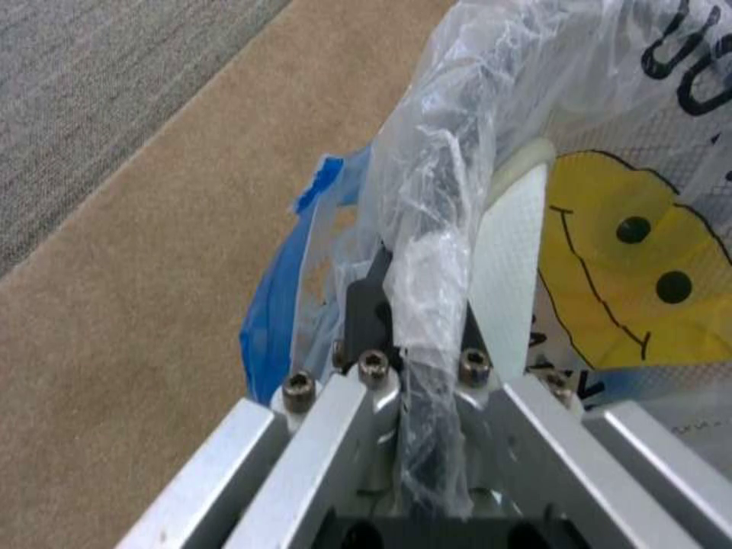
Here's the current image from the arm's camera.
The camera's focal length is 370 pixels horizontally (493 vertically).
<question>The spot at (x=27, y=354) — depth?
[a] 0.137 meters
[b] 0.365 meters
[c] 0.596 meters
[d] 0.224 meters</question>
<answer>b</answer>
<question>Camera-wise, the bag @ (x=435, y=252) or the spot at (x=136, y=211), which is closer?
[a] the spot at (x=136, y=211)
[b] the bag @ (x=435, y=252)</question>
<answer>b</answer>
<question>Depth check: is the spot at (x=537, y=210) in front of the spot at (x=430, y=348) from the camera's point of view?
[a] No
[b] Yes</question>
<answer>a</answer>
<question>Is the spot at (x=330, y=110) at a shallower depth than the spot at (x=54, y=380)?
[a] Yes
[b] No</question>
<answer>b</answer>
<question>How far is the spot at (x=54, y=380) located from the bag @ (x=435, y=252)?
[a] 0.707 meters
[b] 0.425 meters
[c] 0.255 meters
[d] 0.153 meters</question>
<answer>b</answer>
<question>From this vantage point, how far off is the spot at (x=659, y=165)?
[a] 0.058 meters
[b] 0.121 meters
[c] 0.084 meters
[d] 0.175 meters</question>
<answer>d</answer>
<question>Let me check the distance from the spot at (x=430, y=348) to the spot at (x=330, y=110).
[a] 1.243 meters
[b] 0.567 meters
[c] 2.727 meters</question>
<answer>b</answer>
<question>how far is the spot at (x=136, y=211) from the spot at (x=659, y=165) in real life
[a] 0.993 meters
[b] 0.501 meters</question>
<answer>b</answer>
